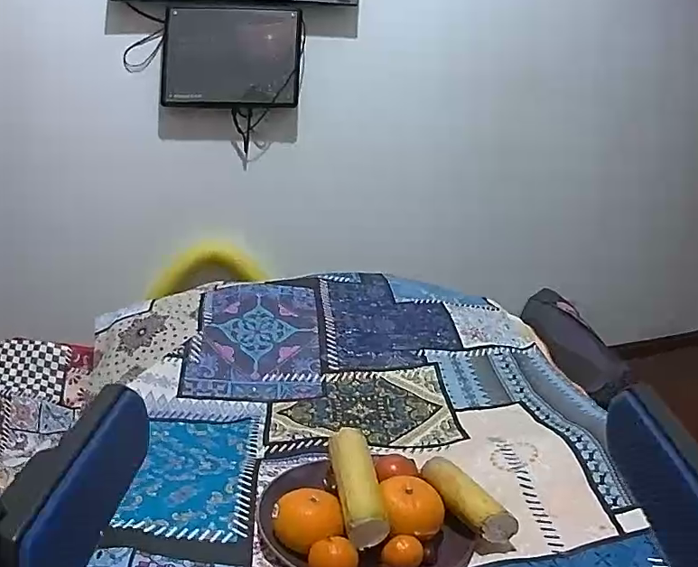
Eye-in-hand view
* **closest to lens, the spot at pixel (x=212, y=19) or the dark brown plate:** dark brown plate
* **distance from the spot at pixel (x=174, y=290) to the spot at pixel (x=592, y=184) (m):** 1.52
* **distance from camera to the spot at pixel (x=88, y=90) (m):** 1.46
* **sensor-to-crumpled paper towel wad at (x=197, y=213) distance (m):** Not in the image.
* **red fruit position in the image:** (x=395, y=465)
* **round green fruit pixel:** Not visible.
